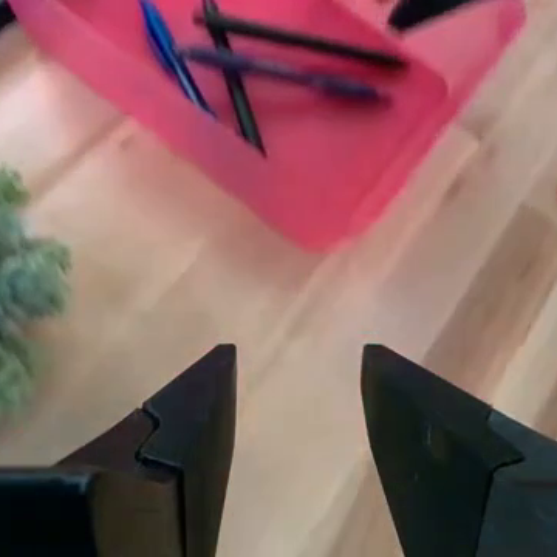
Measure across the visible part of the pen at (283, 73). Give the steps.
Actual size ~ 13.4 cm
Endpoints: (180, 51), (385, 96)
Size in pixels = sqrt((385 - 180)**2 + (96 - 51)**2) = 210 px
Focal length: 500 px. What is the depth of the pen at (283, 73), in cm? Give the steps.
Depth = focal length * actual size / size in pixels = 500 * 13.4 / 210 = 31.9 cm
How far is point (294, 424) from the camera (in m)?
0.263
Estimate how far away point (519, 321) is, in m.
0.299
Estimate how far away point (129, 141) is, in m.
0.296
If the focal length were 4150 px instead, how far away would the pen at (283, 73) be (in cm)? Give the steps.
Depth = focal length * actual size / size in pixels = 4150 * 13.4 / 210 = 264.8 cm
